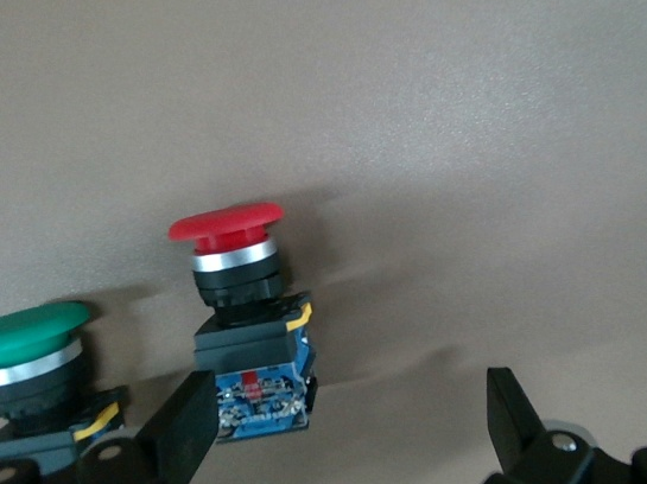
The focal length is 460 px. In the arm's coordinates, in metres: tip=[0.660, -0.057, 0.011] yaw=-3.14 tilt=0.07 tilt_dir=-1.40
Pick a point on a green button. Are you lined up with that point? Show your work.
Green button: at (36, 332)
Going straight down, the gripper lands at: (355, 356)
Error right in the picture ≈ -0.107 m
Error up in the picture ≈ 0.020 m
Picture right, in the arm's axes = (cos(yaw), sin(yaw)) = (cos(-3.14), sin(-3.14)) = (-1.000, -0.002)
Picture up, in the arm's axes = (-sin(yaw), cos(yaw)) = (0.002, -1.000)
Move = error right × picture right + error up × picture up = -0.107 × (-1.000, -0.002) + 0.020 × (0.002, -1.000) = (0.107, -0.020) m
Target = tip + move = (0.660, -0.057) + (0.107, -0.020) = (0.767, -0.077) m
Distance to move = √(0.107² + (-0.020)²) = 0.109 m
Lined up (within 0.02 m)? 0.109 ≥ 0.02, so no
